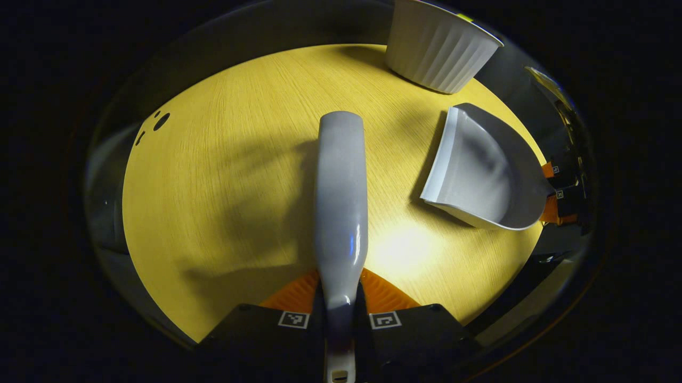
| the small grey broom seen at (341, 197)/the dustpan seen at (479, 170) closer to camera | The small grey broom |
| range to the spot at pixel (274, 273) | 12 centimeters |
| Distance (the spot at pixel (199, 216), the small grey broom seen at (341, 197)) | 14 centimeters |
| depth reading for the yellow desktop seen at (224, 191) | 13 centimeters |
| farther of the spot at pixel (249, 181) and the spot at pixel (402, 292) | The spot at pixel (249, 181) |
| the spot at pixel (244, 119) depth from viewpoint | 15 centimeters |
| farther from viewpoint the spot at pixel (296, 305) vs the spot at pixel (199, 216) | The spot at pixel (199, 216) |
